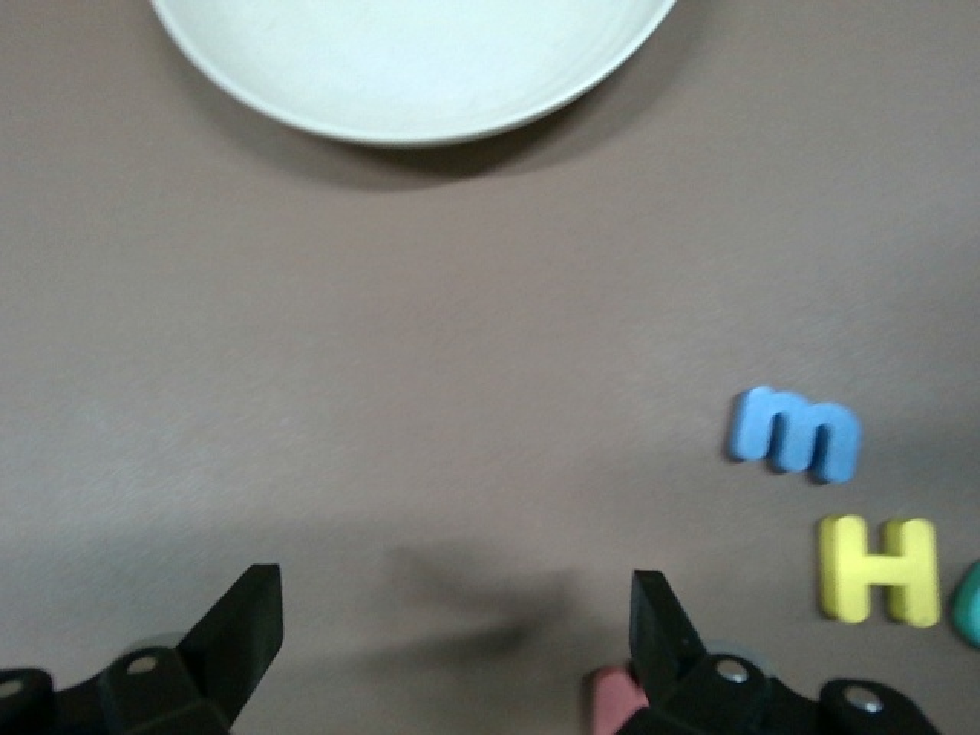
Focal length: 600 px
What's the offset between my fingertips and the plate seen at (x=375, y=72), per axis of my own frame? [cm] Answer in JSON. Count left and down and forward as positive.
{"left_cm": 3.3, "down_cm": -16.8, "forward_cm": 6.7}

